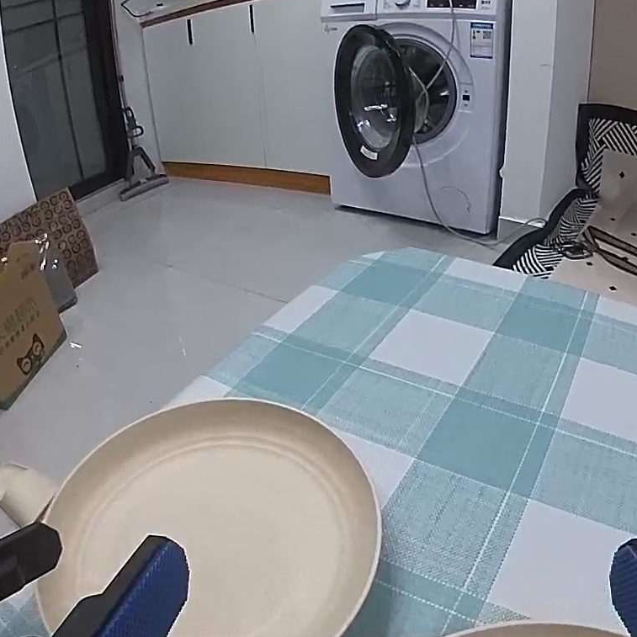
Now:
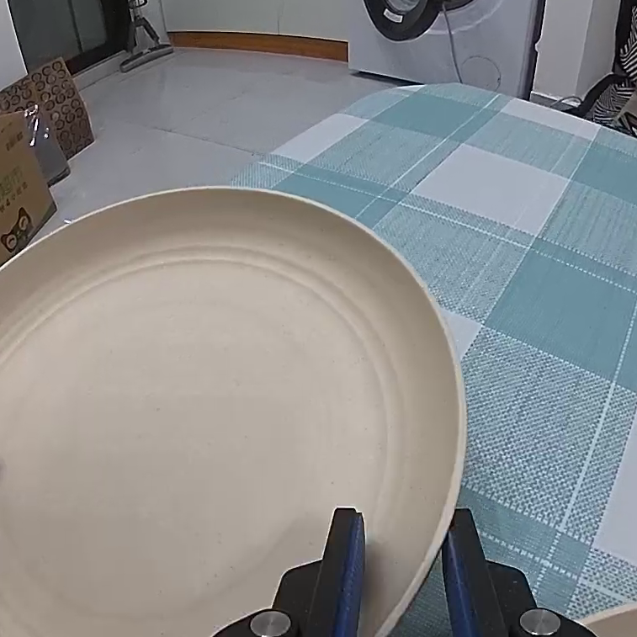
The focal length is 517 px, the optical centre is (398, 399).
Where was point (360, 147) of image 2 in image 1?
[331, 318]
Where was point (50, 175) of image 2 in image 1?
[60, 302]
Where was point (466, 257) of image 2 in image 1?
[406, 408]
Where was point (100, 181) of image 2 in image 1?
[106, 314]
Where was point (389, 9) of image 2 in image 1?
[365, 146]
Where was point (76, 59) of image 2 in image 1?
[78, 185]
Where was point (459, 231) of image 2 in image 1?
[402, 388]
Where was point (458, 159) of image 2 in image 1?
[406, 324]
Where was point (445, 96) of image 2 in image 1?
[400, 262]
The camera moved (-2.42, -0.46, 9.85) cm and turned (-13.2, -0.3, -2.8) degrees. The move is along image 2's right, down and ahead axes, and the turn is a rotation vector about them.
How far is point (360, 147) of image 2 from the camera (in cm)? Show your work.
Match in image 1: (331, 318)
Lens distortion: too large to triangulate
Depth by eye ≈ 30.8 cm
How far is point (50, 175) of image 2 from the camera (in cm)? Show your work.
Match in image 1: (60, 302)
Lens distortion: too large to triangulate
Depth by eye ≈ 111.0 cm
